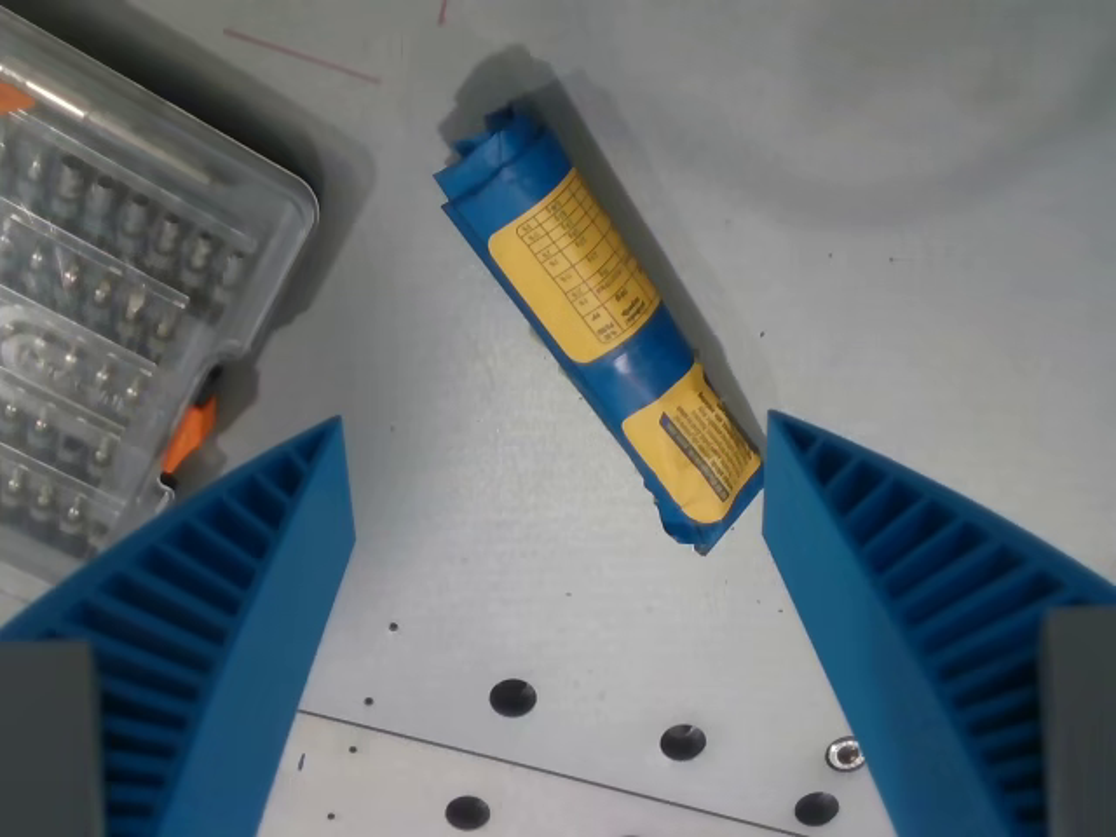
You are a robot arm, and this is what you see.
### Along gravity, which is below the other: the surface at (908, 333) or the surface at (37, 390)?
the surface at (908, 333)

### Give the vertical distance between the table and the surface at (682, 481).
about 2.7 cm

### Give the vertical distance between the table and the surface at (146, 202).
about 2.4 cm

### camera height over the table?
about 32.6 cm

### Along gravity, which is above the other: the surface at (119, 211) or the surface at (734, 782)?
the surface at (119, 211)

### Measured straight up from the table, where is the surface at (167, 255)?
about 2.3 cm

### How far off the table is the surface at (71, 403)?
about 2.4 cm

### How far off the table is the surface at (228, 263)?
about 2.2 cm

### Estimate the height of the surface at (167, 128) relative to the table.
about 2.3 cm

